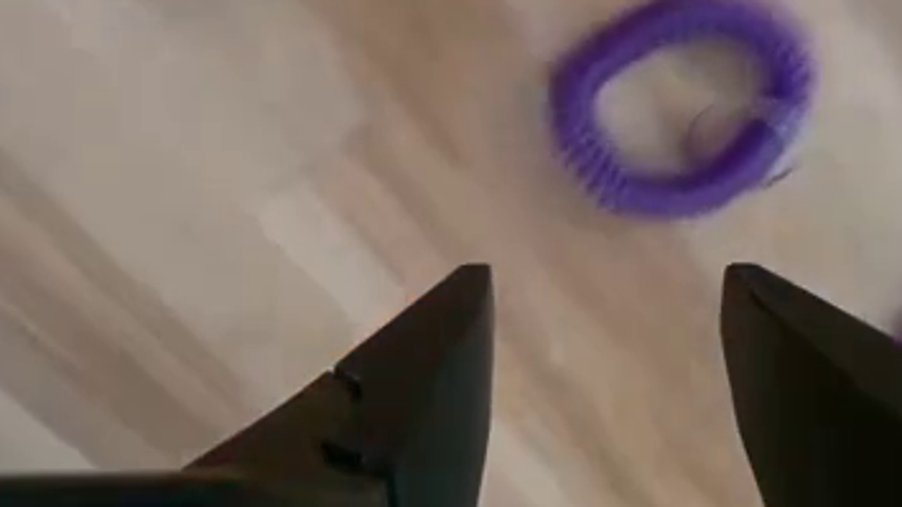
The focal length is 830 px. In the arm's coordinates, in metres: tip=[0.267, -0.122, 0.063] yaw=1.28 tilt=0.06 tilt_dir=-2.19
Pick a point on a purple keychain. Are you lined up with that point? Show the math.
Purple keychain: pixel (681, 103)
Going straight down, the gripper lands at: (610, 122)
Offset right in the image ≈ 0.016 m
Offset up in the image ≈ 0.004 m
Image right, in the arm's axes = (cos(yaw), sin(yaw)) = (cos(1.28), sin(1.28)) = (0.287, 0.958)
Image up, in the arm's axes = (-sin(yaw), cos(yaw)) = (-0.958, 0.287)
Move = offset right · image right + offset up · image up = 0.016 · (0.287, 0.958) + 0.004 · (-0.958, 0.287) = (0.001, 0.016) m
Target = tip + move = (0.267, -0.122) + (0.001, 0.016) = (0.268, -0.106) m
Length of the move = √(0.001² + 0.016²) = 0.016 m
Lined up (within 0.02 m)? 0.016 < 0.02, so yes
